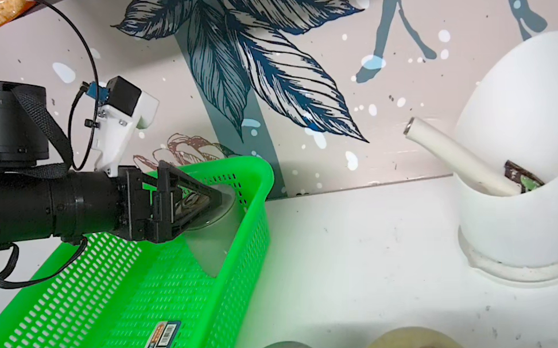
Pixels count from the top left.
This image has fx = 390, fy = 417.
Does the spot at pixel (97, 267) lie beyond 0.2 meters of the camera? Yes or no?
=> Yes.
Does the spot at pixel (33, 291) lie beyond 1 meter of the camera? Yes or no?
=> No.
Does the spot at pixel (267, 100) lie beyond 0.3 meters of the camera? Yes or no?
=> Yes.
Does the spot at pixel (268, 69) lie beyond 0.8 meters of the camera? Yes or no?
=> No.
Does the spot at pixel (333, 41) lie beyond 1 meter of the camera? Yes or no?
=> No.
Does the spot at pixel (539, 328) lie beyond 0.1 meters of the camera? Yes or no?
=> Yes.
